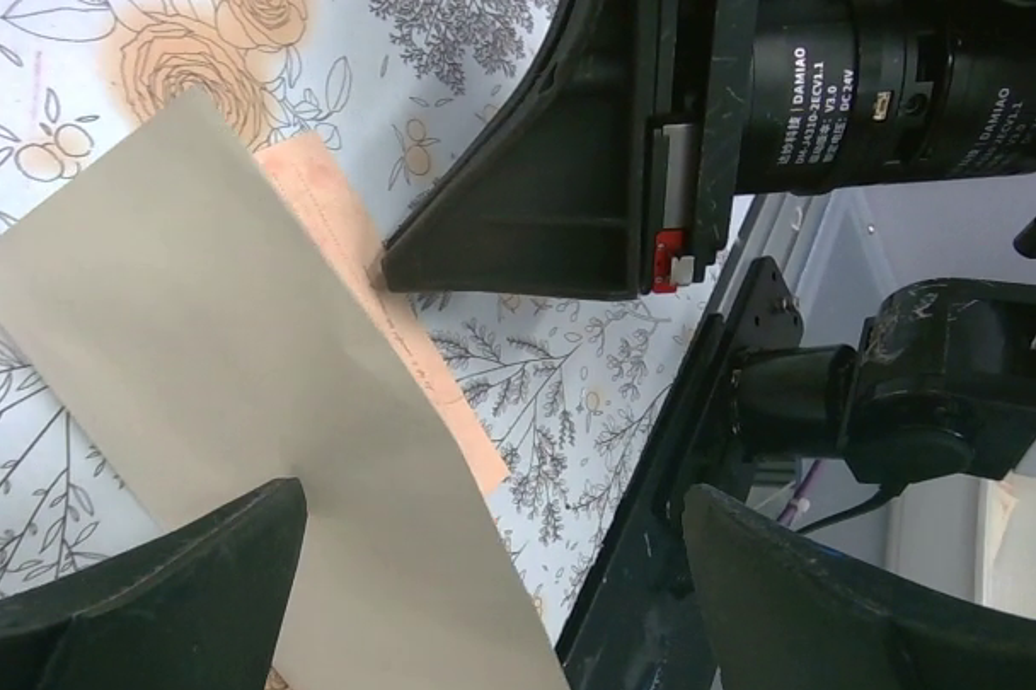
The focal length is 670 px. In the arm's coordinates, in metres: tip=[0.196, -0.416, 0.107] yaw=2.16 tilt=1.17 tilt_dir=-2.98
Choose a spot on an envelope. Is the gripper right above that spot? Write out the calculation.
Envelope: pixel (195, 391)
Going straight down, the gripper lands at: (305, 493)
Offset right in the picture: about -0.047 m
Offset up in the picture: about 0.024 m
Picture right, in the arm's axes = (cos(yaw), sin(yaw)) = (cos(2.16), sin(2.16)) = (-0.556, 0.831)
Picture up, in the arm's axes = (-sin(yaw), cos(yaw)) = (-0.831, -0.556)
Move = offset right * picture right + offset up * picture up = -0.047 * (-0.556, 0.831) + 0.024 * (-0.831, -0.556) = (0.006, -0.052) m
Goal = tip + move = (0.196, -0.416) + (0.006, -0.052) = (0.202, -0.468) m
Distance to move = sqrt(0.006^2 + (-0.052)^2) = 0.052 m
Lined up (within 0.02 m)? 0.052 >= 0.02, so no
